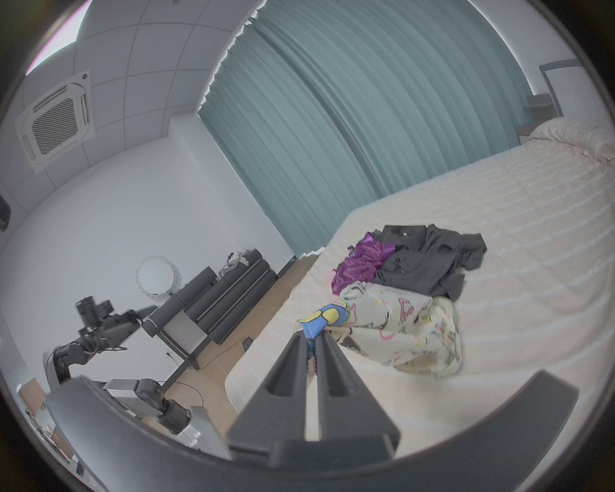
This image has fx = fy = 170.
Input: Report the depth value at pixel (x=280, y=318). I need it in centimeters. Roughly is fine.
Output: 66 cm.
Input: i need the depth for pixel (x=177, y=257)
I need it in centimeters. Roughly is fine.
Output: 179 cm.
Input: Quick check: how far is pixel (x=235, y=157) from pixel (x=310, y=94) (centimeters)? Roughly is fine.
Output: 136 cm.
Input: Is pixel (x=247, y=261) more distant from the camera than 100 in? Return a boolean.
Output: False
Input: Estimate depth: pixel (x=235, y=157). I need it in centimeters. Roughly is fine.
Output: 206 cm.
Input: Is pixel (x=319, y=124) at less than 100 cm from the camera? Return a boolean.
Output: False
